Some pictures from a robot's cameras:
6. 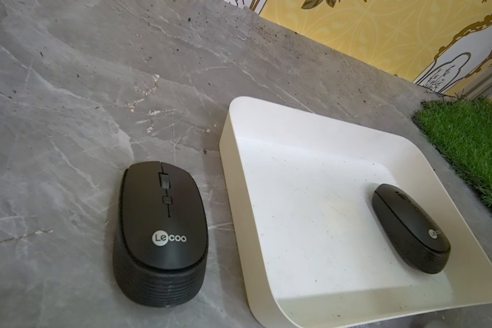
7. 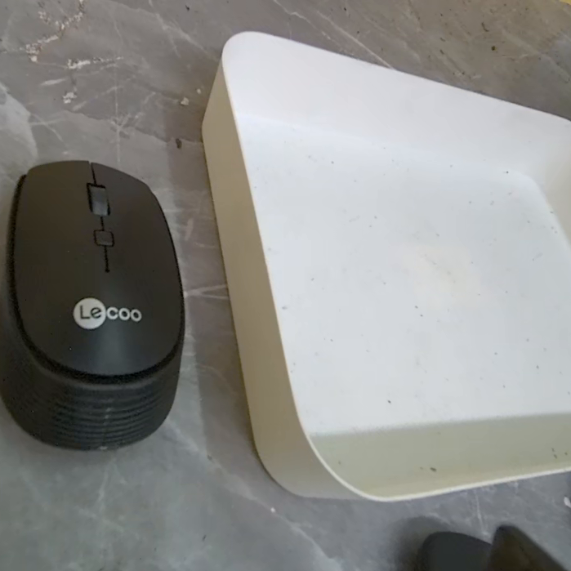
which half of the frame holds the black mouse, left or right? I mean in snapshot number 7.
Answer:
left
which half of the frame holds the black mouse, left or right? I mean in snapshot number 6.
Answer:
right
